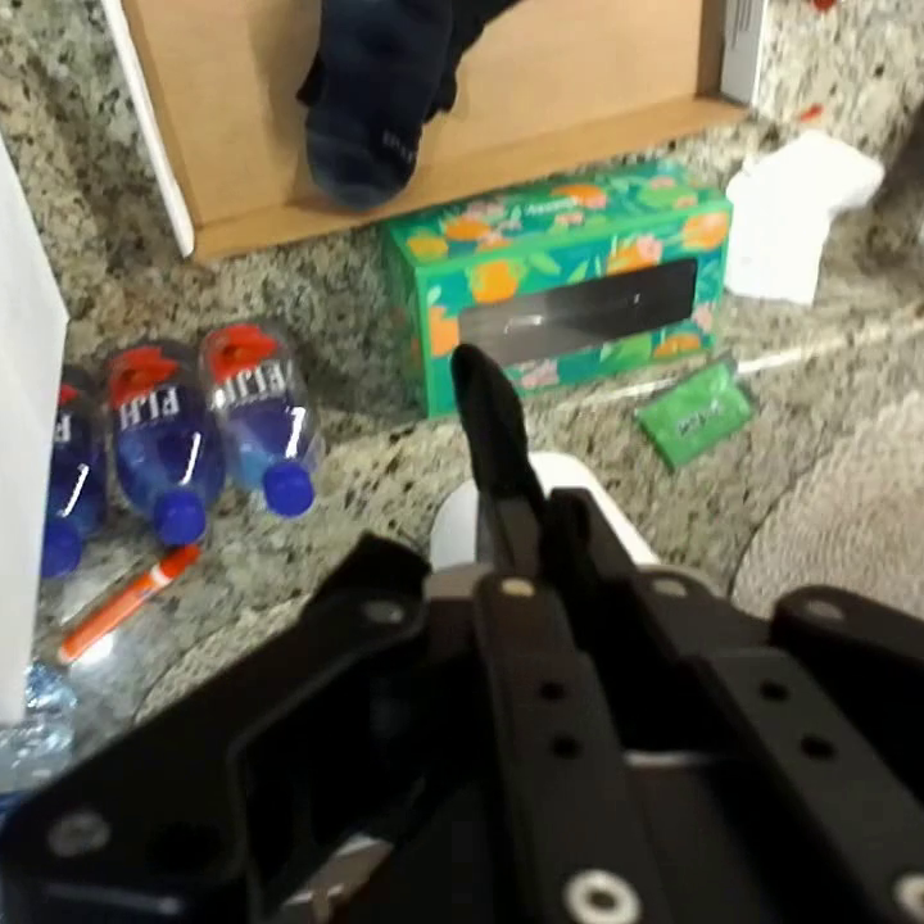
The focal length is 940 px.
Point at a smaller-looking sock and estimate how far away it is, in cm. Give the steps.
Location: (366, 62)
Edge pixels: (309, 79), (429, 112)
Span in pixels = sqrt((429 - 309)^2 + (112 - 79)^2) = 124 px
True span: about 7.5 cm
Depth = focal length * true span / span in pixels = 940 * 7.5 / 124 = 56.9 cm
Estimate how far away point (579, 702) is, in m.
0.096
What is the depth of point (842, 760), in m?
0.087
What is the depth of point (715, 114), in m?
0.645
